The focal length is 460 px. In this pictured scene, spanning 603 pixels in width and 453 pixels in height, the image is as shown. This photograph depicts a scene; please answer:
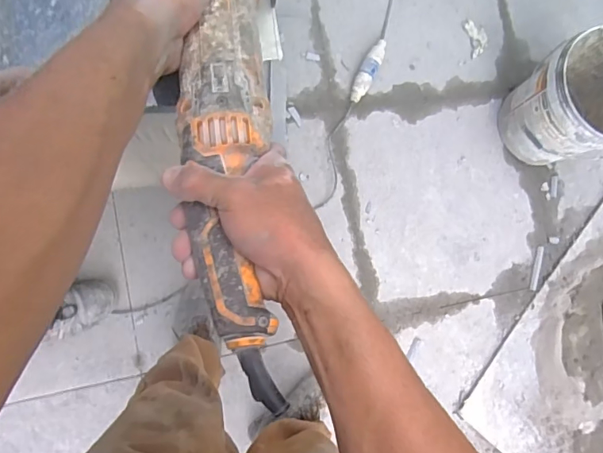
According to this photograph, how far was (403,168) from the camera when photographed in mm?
1261

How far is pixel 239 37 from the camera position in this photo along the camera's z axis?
1.103 feet

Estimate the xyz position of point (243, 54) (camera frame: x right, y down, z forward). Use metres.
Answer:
(-0.041, -0.123, 0.333)

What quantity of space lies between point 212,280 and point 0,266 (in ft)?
0.39

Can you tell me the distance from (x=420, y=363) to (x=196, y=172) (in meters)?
1.10

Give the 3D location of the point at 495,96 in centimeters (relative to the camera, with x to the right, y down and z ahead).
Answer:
(57.0, -38.1, 130.6)

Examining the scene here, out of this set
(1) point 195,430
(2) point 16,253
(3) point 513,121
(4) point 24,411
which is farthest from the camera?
(3) point 513,121

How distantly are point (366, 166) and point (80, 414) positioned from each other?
92.3 cm

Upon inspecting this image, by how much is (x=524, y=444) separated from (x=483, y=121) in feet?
3.06

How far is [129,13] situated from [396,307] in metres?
1.07

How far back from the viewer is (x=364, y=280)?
1.24 meters

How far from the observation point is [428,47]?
128.5 cm

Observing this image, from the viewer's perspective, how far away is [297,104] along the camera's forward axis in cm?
121.2

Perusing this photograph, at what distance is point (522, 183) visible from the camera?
1312mm

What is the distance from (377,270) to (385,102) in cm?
46.3

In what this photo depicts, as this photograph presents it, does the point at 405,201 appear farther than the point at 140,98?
Yes

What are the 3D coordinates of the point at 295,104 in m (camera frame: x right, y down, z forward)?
(-0.013, -0.319, 1.210)

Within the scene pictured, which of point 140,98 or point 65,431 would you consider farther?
point 65,431

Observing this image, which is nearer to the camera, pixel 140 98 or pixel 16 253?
pixel 16 253

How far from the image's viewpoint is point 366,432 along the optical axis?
0.876 feet

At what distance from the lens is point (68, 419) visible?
1112mm

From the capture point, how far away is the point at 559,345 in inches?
49.84

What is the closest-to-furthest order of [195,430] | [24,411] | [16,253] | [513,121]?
[16,253]
[195,430]
[24,411]
[513,121]
